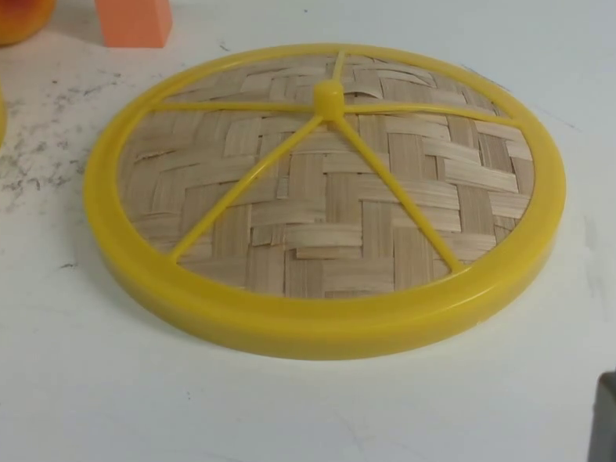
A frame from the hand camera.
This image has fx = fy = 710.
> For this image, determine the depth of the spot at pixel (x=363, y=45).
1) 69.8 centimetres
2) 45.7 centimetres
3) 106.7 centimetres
2
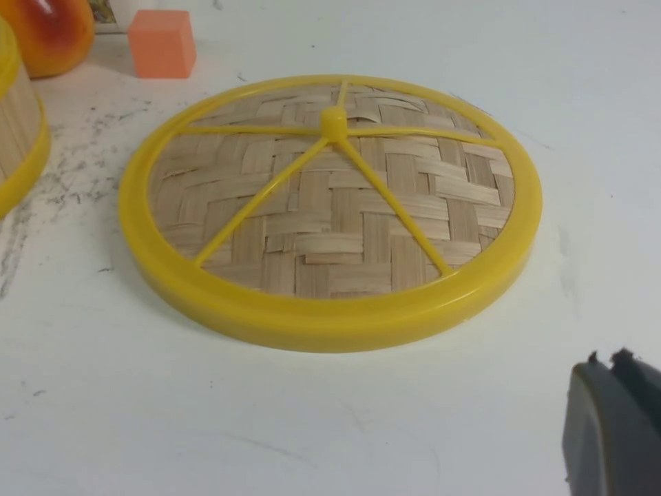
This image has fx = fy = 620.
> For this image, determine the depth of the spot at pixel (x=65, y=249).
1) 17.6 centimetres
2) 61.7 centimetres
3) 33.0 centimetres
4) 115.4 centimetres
3
